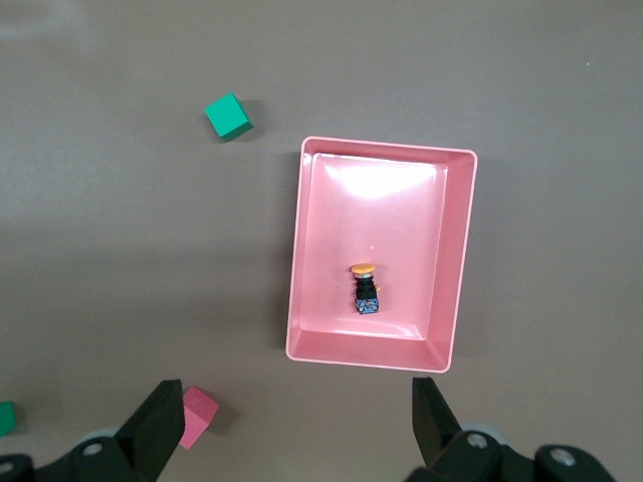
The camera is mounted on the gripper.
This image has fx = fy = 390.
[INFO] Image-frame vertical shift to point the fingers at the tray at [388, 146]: up
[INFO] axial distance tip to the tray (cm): 39.3
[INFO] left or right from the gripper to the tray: right
